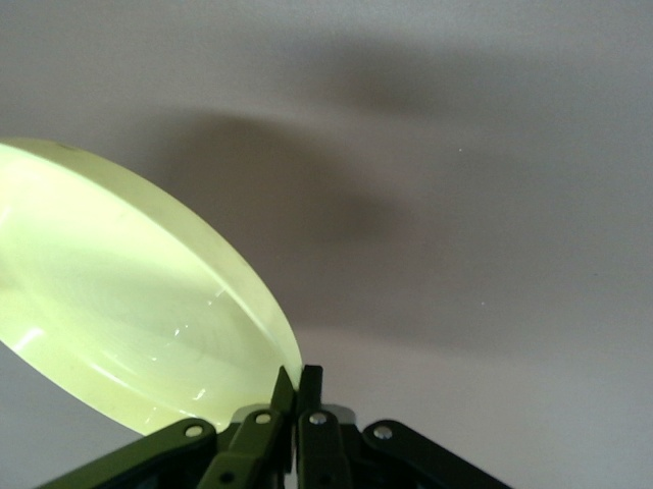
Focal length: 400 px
Q: How long would a straight line from the spot at column 386, row 79 to the spot at column 505, row 150 be? Measure in centimeters. Roughly is fine.
A: 9
Q: How long would a straight line from the spot at column 438, row 267 to the spot at column 218, row 405 be? Measure in centimeters. Roughly is fine.
A: 19
Q: How long would a straight line from the spot at column 260, row 21 to the spot at column 199, row 52 be? Measure in centimeters. Roughly is fine.
A: 4
